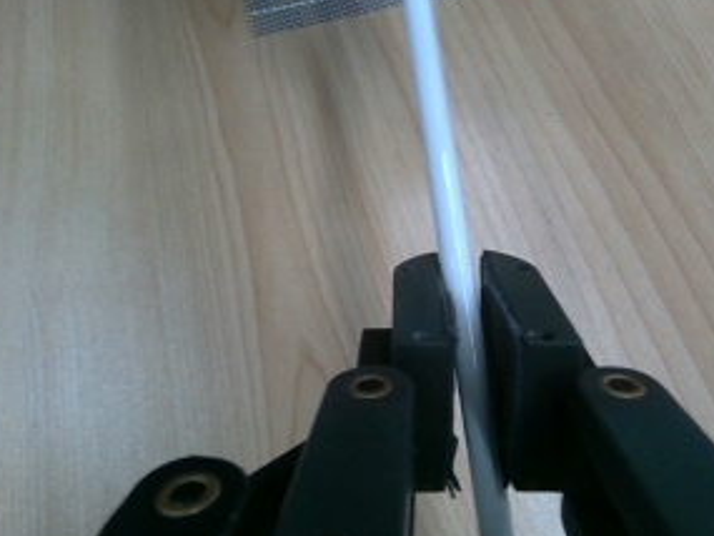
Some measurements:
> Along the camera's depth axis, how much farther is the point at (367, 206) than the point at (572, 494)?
115 mm
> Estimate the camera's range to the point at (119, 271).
180 mm
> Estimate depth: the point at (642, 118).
190 mm
